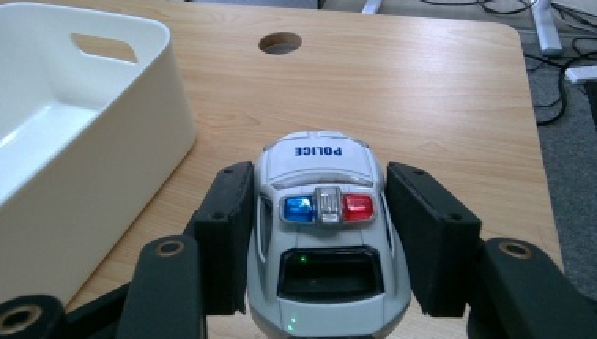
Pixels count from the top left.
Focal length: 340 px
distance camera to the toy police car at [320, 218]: 8.3 cm
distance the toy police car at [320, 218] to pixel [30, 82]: 35.9 cm
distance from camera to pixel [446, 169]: 25.7 cm
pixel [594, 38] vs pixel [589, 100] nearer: pixel [589, 100]
